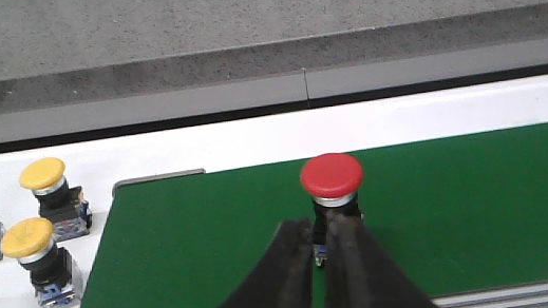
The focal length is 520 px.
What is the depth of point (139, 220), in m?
0.406
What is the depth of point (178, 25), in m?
0.610
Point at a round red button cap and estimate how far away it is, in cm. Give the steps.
Pixel: (333, 175)
Opposite edges: (301, 175), (362, 175)
Size in pixels = 362 - 301 = 61 px
Actual size ≈ 3.9 cm
Distance = focal length · actual size / size in pixels = 520 · 3.9 / 61 = 33.2 cm
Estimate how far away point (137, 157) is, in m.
0.577
